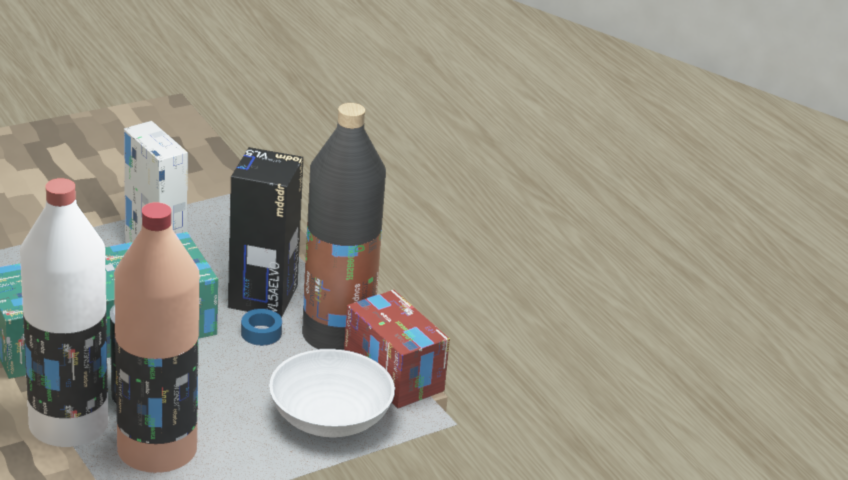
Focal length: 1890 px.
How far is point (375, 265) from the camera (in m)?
2.223
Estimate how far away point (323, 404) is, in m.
2.173
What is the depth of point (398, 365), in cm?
215.3
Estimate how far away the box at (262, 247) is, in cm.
234.5
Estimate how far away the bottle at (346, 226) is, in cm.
219.6
